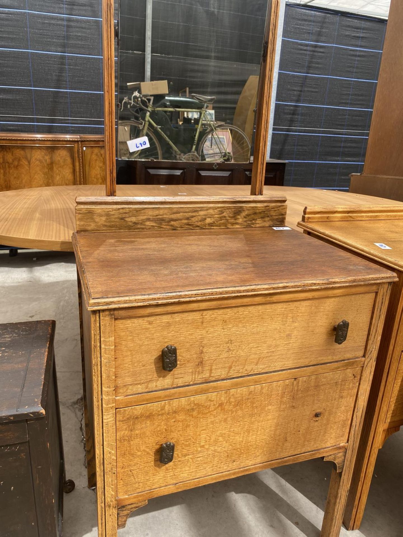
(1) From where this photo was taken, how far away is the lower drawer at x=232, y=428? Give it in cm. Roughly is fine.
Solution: About 161 cm.
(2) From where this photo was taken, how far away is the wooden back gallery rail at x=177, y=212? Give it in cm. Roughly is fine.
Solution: About 185 cm.
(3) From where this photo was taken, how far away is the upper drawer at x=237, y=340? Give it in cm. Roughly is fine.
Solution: About 153 cm.
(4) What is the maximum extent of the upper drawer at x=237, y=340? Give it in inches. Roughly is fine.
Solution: About 25 in.
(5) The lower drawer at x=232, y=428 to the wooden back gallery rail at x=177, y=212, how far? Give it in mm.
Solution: About 667 mm.
